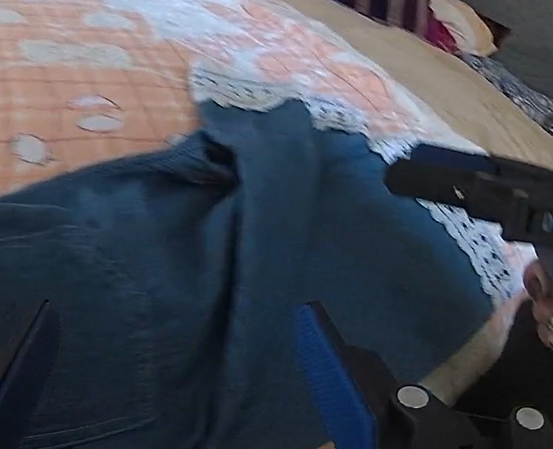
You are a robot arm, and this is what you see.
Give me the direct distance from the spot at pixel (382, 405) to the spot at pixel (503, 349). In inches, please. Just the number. 13.3
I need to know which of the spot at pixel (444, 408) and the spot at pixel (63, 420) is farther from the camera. spot at pixel (63, 420)
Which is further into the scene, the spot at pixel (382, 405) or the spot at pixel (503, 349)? spot at pixel (503, 349)
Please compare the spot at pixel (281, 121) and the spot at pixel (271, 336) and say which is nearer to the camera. spot at pixel (271, 336)
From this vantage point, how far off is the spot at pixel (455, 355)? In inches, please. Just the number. 12.0
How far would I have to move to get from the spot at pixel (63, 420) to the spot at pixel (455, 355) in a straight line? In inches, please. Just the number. 10.8
